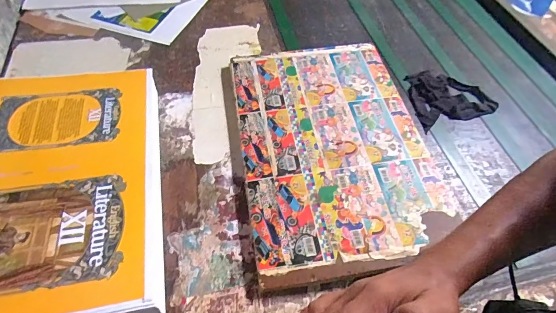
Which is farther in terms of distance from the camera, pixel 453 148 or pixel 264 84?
pixel 453 148

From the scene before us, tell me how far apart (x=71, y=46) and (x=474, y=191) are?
95.7 cm

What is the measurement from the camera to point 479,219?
36.6 cm

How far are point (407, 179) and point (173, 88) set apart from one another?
50.9 centimetres

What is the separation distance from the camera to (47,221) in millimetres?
490

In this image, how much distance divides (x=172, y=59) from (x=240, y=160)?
34.4 cm

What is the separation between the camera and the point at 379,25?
1.059 meters

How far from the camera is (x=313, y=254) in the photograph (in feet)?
1.718

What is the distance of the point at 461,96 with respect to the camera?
89.9 cm

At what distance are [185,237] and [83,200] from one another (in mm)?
158

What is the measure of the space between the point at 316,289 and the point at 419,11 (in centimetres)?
101.9

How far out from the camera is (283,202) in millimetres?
574

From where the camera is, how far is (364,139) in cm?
65.4

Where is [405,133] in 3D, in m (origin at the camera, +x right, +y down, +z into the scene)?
(0.239, -0.043, 0.656)

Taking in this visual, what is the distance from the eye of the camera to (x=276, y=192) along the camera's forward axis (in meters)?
0.586

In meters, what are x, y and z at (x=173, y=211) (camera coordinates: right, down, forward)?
(-0.172, 0.091, 0.579)

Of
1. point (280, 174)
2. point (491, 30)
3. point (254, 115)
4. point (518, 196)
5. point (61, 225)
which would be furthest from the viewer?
point (491, 30)

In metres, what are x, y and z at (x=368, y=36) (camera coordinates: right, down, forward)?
(0.282, -0.373, 1.088)

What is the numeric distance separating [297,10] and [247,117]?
0.580 metres

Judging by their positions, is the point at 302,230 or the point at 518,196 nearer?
the point at 518,196

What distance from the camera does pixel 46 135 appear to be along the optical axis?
1.897ft

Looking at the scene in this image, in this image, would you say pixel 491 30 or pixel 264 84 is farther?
pixel 491 30

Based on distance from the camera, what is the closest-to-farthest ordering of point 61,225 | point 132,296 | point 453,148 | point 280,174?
point 132,296 → point 61,225 → point 280,174 → point 453,148
